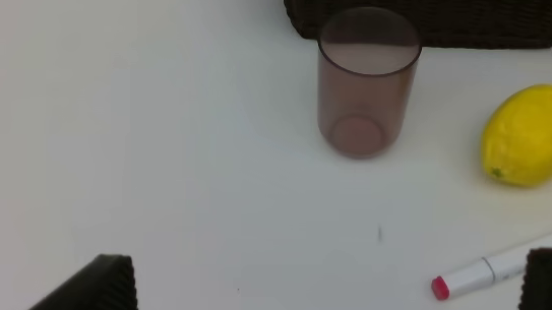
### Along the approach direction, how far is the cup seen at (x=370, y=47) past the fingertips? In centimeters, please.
28.3

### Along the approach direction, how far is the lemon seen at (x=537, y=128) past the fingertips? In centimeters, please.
27.2

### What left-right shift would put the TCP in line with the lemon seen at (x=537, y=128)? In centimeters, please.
right: 14.7

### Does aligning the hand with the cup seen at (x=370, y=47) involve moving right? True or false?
true

